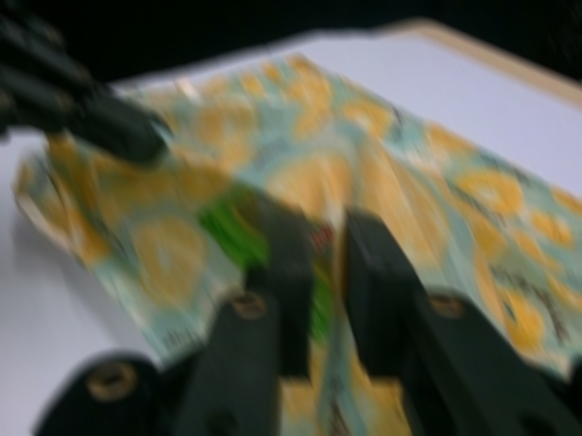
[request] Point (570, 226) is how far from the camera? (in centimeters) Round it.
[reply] 25 cm
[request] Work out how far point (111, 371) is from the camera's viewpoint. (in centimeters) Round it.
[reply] 6 cm
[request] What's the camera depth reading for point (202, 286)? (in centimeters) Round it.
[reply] 21 cm
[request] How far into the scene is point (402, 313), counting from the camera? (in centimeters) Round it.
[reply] 8 cm
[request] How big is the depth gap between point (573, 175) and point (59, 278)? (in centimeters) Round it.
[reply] 6 cm
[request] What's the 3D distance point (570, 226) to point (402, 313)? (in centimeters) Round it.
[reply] 23 cm
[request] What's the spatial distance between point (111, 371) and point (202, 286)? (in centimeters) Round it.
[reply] 15 cm
